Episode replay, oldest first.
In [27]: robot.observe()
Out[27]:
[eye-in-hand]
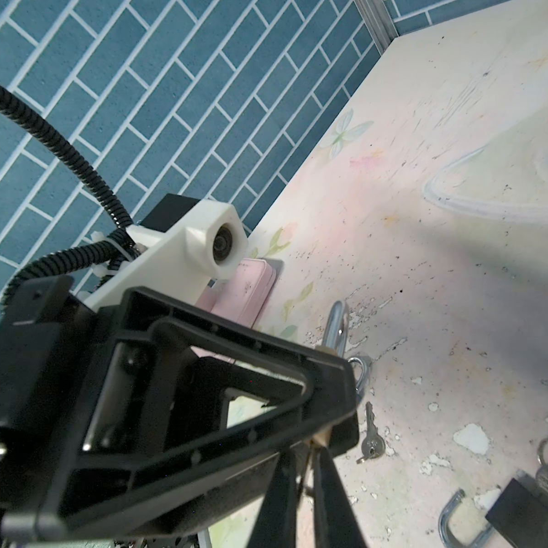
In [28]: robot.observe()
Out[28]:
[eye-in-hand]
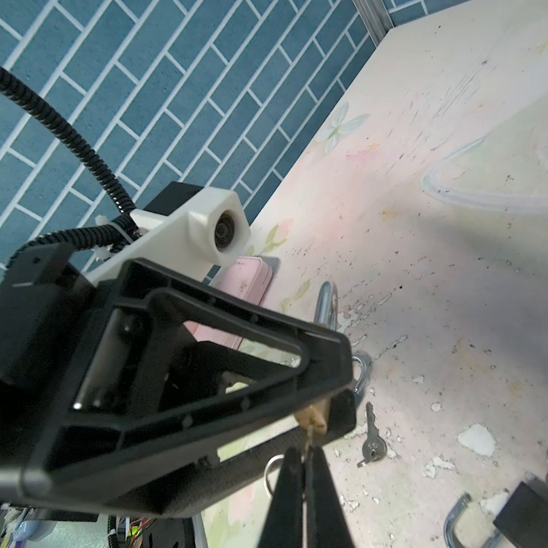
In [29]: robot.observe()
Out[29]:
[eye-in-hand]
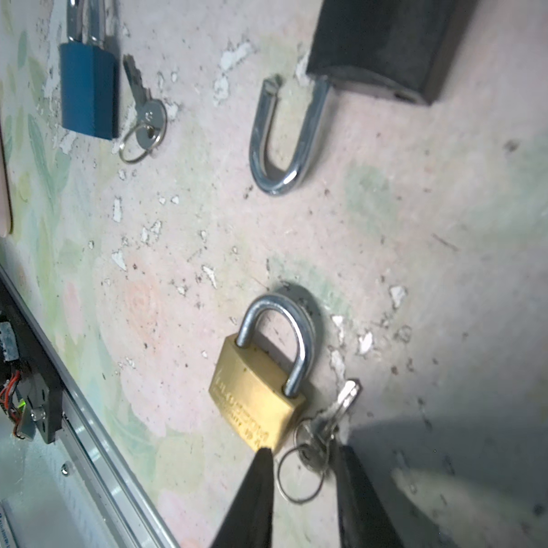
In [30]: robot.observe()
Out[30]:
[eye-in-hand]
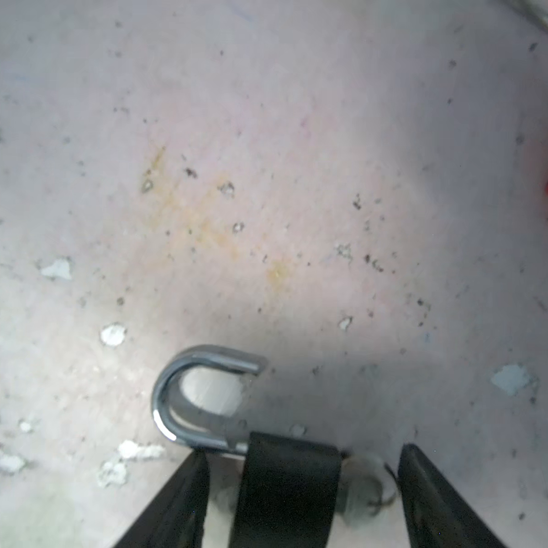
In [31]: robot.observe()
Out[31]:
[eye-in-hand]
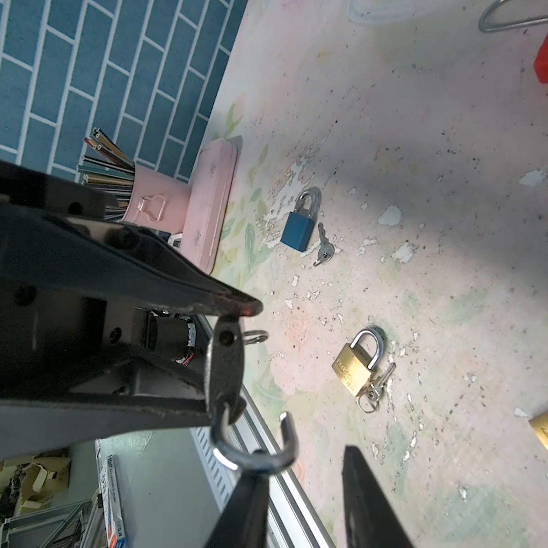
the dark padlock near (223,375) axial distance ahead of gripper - 1.9 centimetres
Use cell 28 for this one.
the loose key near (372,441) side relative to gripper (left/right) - right
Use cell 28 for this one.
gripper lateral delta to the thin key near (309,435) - 0.5 centimetres right
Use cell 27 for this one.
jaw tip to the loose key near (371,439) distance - 18.5 centimetres
